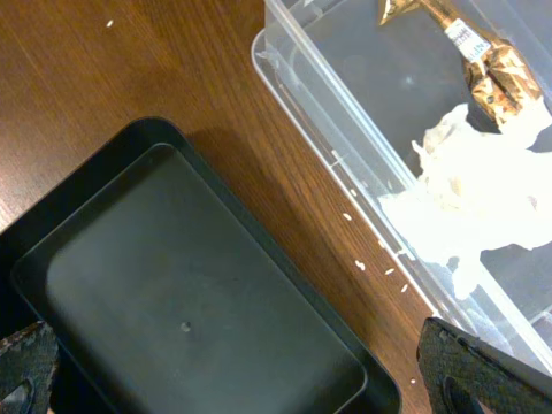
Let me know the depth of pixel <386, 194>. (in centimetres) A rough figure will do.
28 cm

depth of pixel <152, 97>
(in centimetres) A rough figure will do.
30 cm

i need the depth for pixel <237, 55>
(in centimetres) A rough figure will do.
30 cm

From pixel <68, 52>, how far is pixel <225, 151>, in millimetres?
156 mm

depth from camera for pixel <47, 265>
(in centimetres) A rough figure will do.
28 cm

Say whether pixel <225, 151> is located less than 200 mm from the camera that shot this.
no

